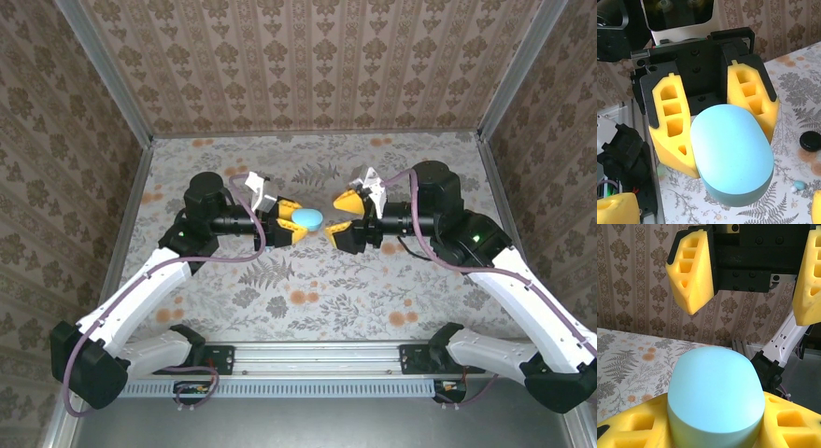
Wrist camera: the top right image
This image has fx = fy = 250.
Fingertips: closer than 0.02 meters to the case @ column 729, row 154? Reply YES or NO.
Answer:
NO.
If the hand keeps moving straight where it points, how far until the fingertips are level with the tiny teal earbud @ column 798, row 184?
Answer:
0.291 meters more.
lateral offset of the tiny teal earbud @ column 798, row 184 from the gripper fingers?
Answer:
0.145 meters to the right to line up with the tiny teal earbud @ column 798, row 184.
